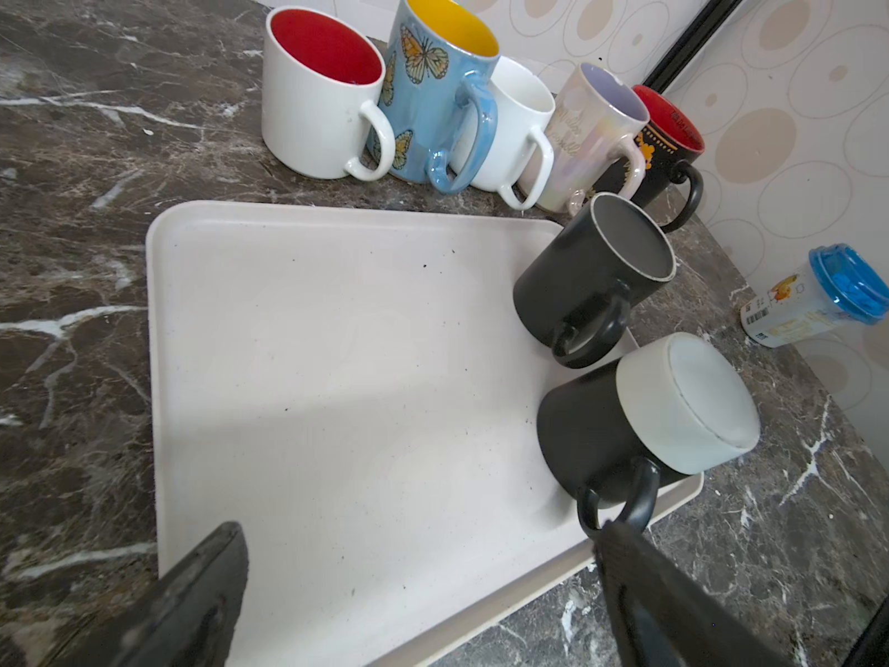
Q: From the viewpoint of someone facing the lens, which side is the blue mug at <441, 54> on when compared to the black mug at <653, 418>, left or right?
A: right
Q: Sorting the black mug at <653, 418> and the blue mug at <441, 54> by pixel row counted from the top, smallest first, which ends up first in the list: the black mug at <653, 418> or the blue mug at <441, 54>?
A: the blue mug
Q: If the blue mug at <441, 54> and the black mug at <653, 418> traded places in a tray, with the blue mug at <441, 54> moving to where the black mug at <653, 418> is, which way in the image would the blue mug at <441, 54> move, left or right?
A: right
